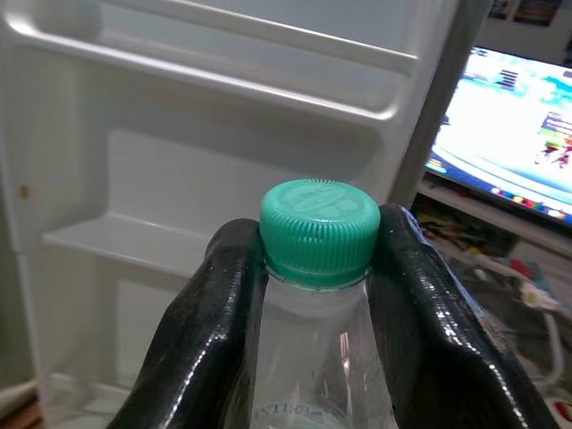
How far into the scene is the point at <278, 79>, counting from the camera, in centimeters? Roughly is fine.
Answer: About 29 cm from the camera.
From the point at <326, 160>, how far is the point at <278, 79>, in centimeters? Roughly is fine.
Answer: Somewhere around 9 cm.
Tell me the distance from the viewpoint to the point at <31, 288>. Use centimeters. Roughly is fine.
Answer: Maybe 41 cm.
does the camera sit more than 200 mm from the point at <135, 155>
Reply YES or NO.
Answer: YES
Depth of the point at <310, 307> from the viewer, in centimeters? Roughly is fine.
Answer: That's 9 cm.
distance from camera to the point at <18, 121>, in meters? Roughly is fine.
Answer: Around 0.34 m.
